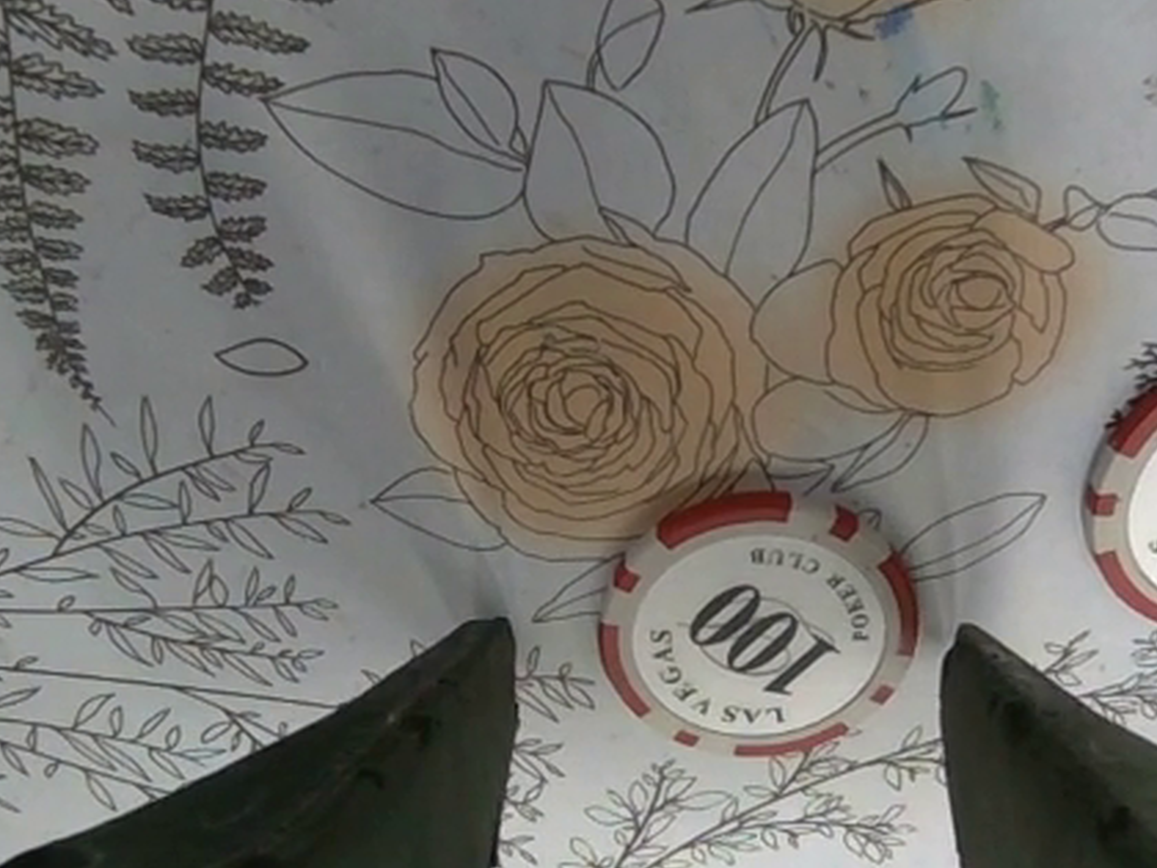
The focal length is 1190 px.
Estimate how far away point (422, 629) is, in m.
0.150
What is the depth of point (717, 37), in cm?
11.5
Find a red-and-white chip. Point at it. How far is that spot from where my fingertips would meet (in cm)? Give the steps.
Where the fingertips would meet: pixel (720, 644), depth ~ 14.9 cm
Red-and-white chip: pixel (761, 607), depth ~ 15.0 cm
Ahead = object depth - fingertip depth = 15.0 - 14.9 = 0.1 cm
Right of the fingertips ~ 0.5 cm
Down from the fingertips ~ -0.4 cm
Straight-line distance = sqrt(ahead**2 + right**2 + down**2) = sqrt(0.1**2 + 0.5**2 + (-0.4)**2) = 0.6 cm
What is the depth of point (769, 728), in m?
0.161
